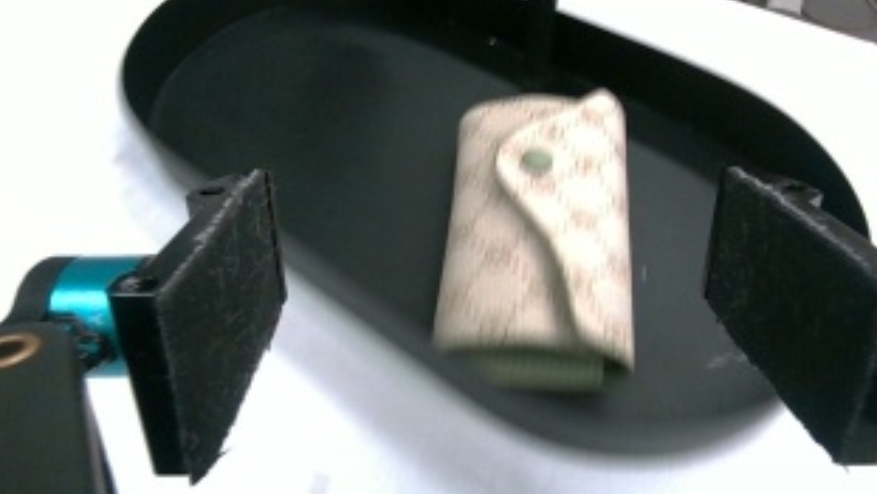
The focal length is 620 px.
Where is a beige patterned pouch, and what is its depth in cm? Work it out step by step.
Location: (534, 297)
Edges: (449, 245), (626, 238)
Size in pixels = sqrt((626 - 449)^2 + (245 - 238)^2) = 177 px
Physical size ≈ 5.6 cm
Depth = focal length * physical size / size in pixels = 620 * 5.6 / 177 = 19.6 cm
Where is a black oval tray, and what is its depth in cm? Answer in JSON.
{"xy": [311, 66], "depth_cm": 29.2}
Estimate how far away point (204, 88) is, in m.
0.28
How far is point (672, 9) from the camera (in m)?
0.34
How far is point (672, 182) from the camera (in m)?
0.24
